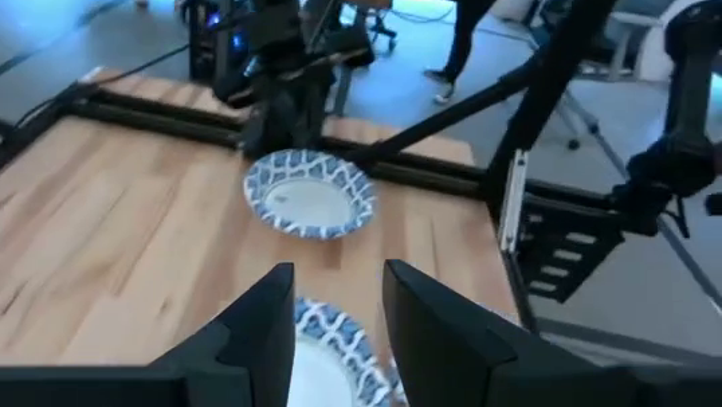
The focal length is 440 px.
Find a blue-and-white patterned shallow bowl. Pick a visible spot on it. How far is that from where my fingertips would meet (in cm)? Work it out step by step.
Where the fingertips would meet: pixel (337, 280), depth ≈ 11.0 cm
Blue-and-white patterned shallow bowl: pixel (309, 188), depth ≈ 66.4 cm
Forward = object depth − fingertip depth = 66.4 − 11.0 = 55.4 cm
Right of the fingertips ≈ 0.9 cm
Down from the fingertips ≈ -4.3 cm
Straight-line distance = √(forward² + right² + down²) = √(55.4² + 0.9² + (-4.3)²) = 55.6 cm
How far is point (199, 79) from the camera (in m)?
2.556
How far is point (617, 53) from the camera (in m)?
2.452
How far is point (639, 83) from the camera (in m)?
3.877
